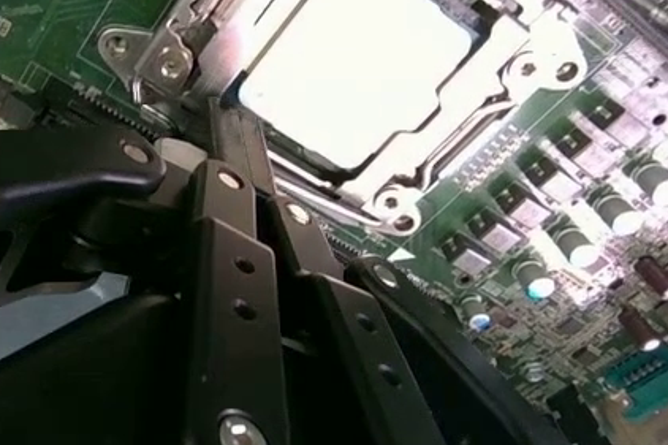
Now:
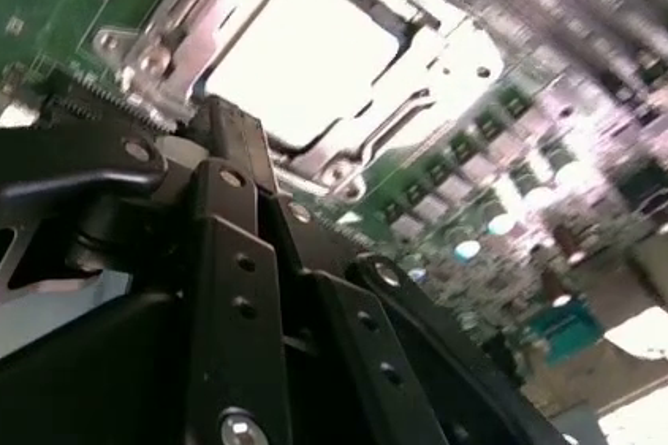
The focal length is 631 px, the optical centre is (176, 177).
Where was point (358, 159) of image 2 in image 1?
[417, 182]
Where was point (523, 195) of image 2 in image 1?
[607, 221]
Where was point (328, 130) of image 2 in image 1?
[383, 148]
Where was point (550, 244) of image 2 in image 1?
[631, 279]
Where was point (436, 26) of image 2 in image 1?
[516, 14]
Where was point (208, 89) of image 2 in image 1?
[241, 100]
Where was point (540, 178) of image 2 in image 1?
[627, 199]
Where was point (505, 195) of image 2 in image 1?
[584, 222]
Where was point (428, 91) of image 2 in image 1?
[504, 95]
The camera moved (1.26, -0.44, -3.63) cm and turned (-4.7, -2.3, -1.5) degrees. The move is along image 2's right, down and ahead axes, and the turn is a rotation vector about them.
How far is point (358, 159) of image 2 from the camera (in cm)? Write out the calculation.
Same point in image 1: (417, 182)
Lens distortion: small
With the camera's turn undone = (417, 182) rotated by (4.7, 2.3, 1.5) degrees = (448, 137)
Parallax in x = 448 - 358 = 90 px
Pixels from centre = 448 - 176 = 272 px
Depth = (focal length * move right - pixels from centre * move ahead) / parallax = (631 * 1.26 - 272 * (-3.63)) / 90 = (795.06 - (-987.36)) / 90 = 1782.42 / 90 = 19.8 cm
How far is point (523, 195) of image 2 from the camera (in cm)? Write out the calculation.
Same point in image 1: (607, 221)
Lens distortion: too large to triangulate
Depth ~ 20.0 cm
